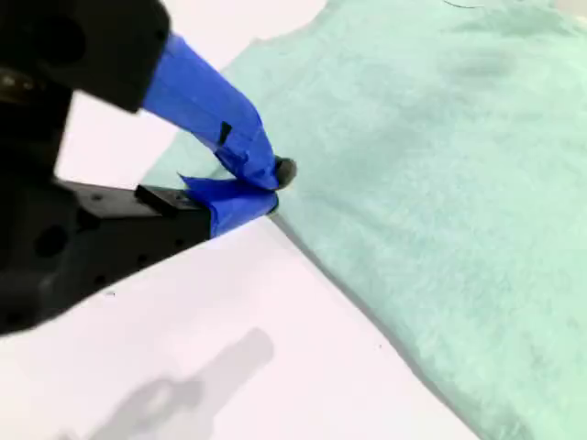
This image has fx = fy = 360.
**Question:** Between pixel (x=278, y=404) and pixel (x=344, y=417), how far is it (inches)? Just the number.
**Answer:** 1.1

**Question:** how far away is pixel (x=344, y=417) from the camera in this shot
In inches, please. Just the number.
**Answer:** 5.4

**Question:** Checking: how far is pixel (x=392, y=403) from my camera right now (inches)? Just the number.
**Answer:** 5.3

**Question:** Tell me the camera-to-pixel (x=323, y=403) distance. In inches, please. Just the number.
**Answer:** 5.6

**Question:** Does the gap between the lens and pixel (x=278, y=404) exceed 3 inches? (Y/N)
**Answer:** Y.

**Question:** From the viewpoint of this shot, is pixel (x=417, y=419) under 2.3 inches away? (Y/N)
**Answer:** N.

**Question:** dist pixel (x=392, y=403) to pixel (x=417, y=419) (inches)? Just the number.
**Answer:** 0.4

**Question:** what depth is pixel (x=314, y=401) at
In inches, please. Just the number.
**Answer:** 5.6

